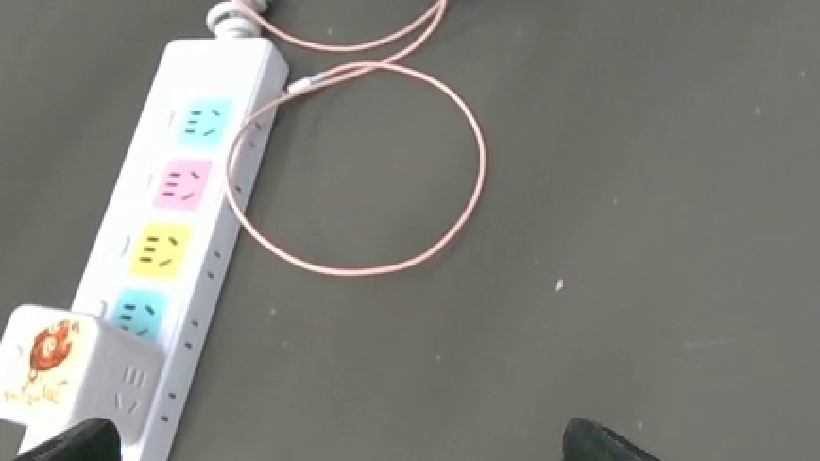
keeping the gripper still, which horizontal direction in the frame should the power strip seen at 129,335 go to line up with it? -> right
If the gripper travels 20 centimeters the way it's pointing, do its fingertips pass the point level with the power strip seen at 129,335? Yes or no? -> yes
